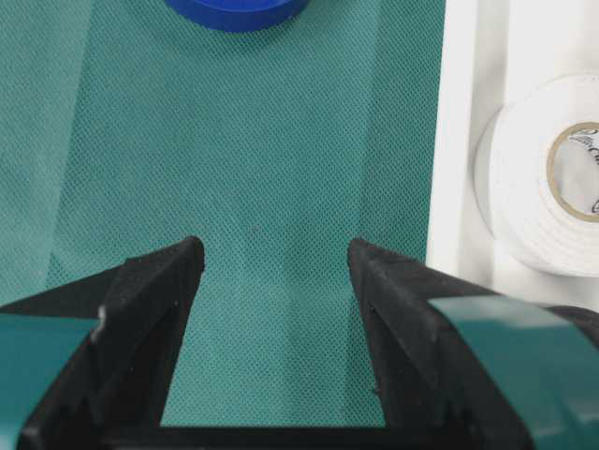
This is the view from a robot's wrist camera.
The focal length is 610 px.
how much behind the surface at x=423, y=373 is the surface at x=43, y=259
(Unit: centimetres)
11.1 centimetres
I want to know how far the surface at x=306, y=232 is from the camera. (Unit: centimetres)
22.7 centimetres
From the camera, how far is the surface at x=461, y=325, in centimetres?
9.0 centimetres
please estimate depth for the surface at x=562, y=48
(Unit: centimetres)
24.7 centimetres
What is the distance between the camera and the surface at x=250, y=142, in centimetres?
22.6 centimetres
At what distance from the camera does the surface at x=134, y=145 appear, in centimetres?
22.0 centimetres
